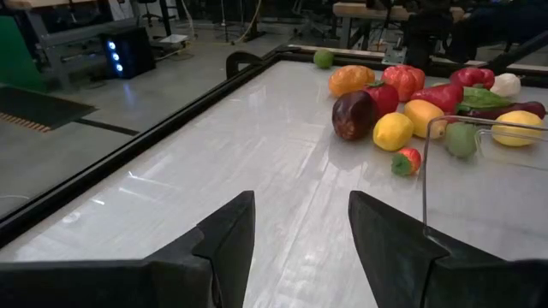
Query: If air were blown at the lemon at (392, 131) from the photo's middle outward, which way would the lemon be pushed, left or right?
A: right B: left
Result: A
Query: After a vertical flip of this frame, where would the lemon appear: left or right?
A: right B: left
Result: A
